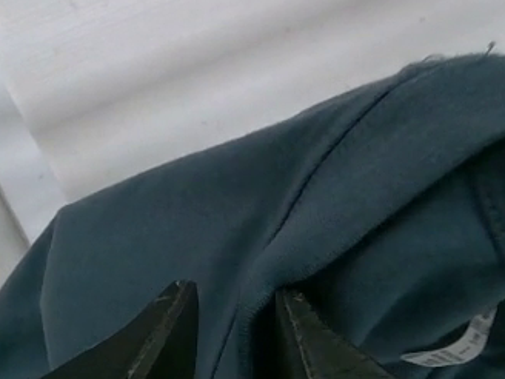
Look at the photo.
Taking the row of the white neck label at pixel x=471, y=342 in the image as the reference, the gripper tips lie above it.
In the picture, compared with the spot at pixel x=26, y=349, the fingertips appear higher.
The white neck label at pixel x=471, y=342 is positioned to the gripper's right.
